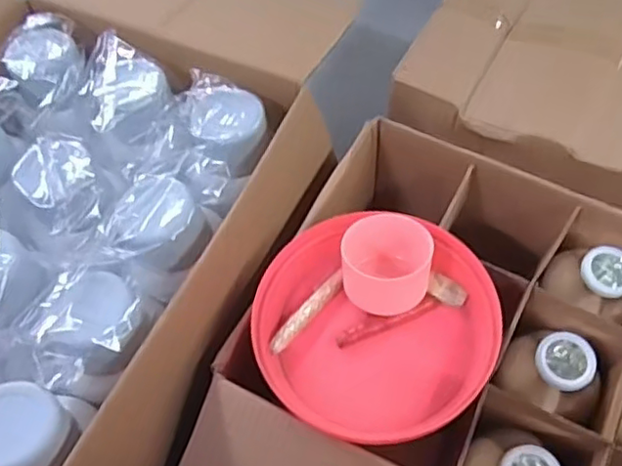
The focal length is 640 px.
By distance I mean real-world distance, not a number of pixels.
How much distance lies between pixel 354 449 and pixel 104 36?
1.890ft

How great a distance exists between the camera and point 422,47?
32.46 inches

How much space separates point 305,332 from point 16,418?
10.35 inches

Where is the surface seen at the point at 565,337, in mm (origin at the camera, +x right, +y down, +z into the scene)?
(253, 104, 612)

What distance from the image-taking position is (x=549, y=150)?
2.429ft

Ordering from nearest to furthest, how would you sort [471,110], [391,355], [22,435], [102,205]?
[22,435], [391,355], [102,205], [471,110]

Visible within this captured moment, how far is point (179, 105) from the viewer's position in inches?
29.30

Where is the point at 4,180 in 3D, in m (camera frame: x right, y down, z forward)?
(-0.347, -0.060, 0.755)

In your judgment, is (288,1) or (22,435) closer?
(22,435)

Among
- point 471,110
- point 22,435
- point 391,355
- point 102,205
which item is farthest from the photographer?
point 471,110

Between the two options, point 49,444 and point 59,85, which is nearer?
point 49,444

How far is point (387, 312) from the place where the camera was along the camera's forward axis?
61.9 centimetres

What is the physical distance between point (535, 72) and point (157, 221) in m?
0.508

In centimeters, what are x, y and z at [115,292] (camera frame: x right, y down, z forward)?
(-19.2, 5.9, 64.4)

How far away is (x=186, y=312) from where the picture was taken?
619 millimetres

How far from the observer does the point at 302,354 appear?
0.619 metres

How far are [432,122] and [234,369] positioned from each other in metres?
0.400

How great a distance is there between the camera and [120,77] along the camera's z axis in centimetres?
76.9

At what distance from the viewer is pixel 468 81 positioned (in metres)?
0.798

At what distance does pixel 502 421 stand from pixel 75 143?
541mm

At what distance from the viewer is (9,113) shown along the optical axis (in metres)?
0.767

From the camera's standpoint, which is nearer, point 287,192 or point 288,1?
point 287,192

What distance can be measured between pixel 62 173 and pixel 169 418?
0.286 metres
